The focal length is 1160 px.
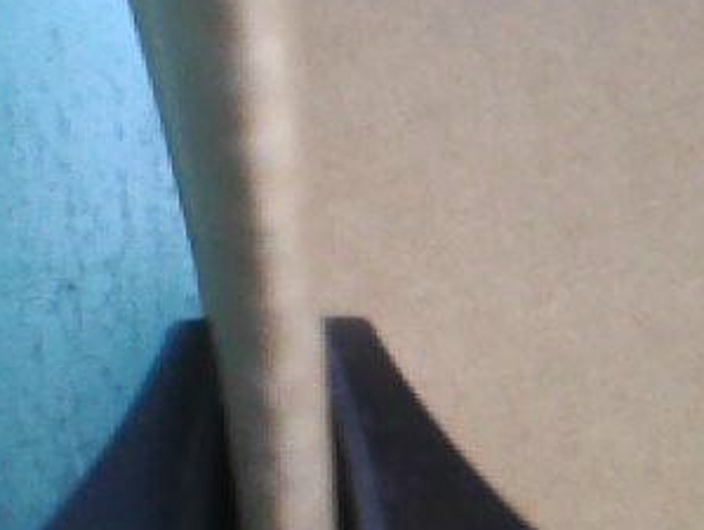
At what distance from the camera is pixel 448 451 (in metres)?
0.093

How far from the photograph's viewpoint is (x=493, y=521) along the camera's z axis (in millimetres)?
84

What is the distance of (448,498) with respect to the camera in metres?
0.086

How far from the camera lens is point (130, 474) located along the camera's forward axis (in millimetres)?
89
